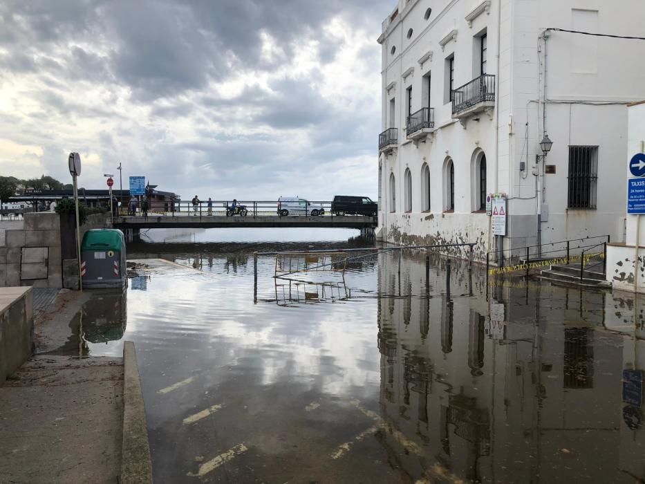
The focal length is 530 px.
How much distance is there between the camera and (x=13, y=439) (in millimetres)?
4555

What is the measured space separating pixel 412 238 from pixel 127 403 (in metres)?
25.0

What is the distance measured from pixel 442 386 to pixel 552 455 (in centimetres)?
183

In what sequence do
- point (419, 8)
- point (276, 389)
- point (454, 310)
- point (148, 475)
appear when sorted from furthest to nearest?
point (419, 8)
point (454, 310)
point (276, 389)
point (148, 475)

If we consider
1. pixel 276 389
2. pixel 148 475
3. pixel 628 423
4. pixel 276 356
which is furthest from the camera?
pixel 276 356

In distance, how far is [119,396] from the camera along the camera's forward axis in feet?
18.4

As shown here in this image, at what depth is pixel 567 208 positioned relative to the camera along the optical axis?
1847 centimetres

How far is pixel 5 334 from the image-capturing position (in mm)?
6160

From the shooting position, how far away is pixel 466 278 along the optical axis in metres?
16.0

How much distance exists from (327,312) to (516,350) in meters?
4.15

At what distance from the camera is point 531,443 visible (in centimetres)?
453

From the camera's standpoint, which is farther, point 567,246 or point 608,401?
point 567,246

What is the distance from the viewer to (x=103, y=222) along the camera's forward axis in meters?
19.2

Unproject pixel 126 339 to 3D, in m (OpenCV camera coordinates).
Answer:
(-3.15, 1.57, 8.55)

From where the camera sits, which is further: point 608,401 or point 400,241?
point 400,241

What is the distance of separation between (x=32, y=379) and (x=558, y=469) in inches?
223

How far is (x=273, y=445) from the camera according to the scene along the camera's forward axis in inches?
178

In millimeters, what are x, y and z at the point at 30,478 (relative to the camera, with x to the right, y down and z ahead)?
(-2131, 1721, 3869)

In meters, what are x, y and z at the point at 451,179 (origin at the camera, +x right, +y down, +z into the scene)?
(6.03, -2.94, 24.91)

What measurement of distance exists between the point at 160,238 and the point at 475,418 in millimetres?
45198

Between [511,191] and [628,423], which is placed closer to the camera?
[628,423]

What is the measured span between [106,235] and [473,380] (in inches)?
420

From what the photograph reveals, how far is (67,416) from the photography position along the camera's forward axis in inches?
200
